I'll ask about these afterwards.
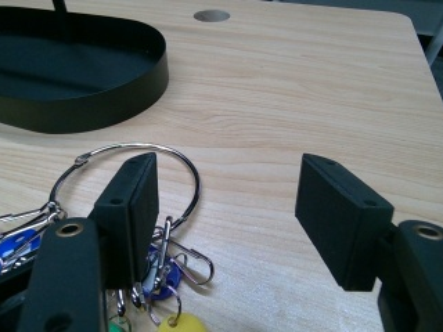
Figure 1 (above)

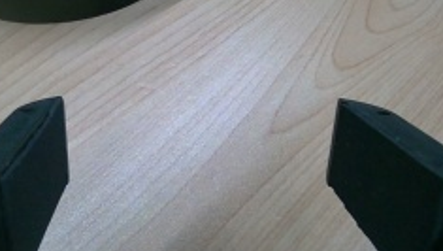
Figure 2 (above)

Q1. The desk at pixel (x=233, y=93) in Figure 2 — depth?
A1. 17.3 centimetres

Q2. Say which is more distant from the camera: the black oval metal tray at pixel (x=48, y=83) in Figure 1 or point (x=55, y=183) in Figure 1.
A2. the black oval metal tray at pixel (x=48, y=83) in Figure 1

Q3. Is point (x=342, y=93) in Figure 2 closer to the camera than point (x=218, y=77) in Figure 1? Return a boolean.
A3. true

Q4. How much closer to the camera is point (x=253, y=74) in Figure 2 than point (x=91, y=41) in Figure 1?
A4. 14.9 centimetres

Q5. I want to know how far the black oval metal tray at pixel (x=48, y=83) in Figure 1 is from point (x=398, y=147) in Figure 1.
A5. 29.6 centimetres

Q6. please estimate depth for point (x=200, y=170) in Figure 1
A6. 19.7 centimetres

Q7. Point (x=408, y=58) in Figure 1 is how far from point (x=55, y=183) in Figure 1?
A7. 34.9 centimetres

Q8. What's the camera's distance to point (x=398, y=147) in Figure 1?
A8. 22.0 centimetres

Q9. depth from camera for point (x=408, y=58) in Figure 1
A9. 32.1 centimetres

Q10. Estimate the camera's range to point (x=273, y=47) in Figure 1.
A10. 33.5 centimetres

